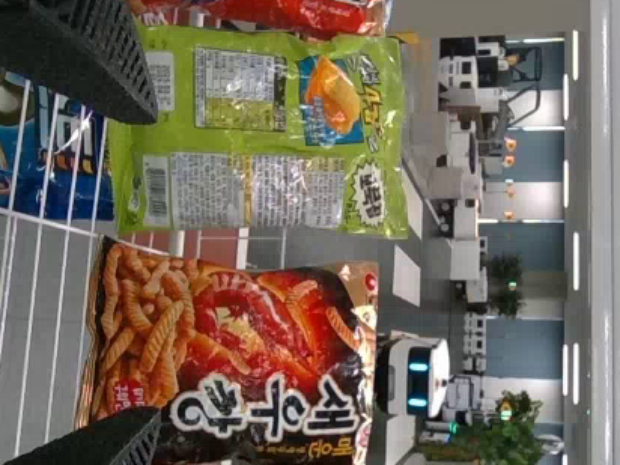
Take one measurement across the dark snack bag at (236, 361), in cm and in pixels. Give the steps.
Actual size ≈ 19.7 cm
Edges: (92, 348), (372, 374)
Size in the image = √((372 - 92)² + (374 - 348)²) = 281 px
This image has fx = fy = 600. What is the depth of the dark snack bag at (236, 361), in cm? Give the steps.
Depth = focal length × actual size / size in the image = 600 × 19.7 / 281 = 42.1 cm
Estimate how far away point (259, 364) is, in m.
0.408
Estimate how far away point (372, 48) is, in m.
0.473
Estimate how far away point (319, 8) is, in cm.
46.4
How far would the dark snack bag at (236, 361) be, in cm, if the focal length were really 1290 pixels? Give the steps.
Depth = focal length × actual size / size in the image = 1290 × 19.7 / 281 = 90.4 cm
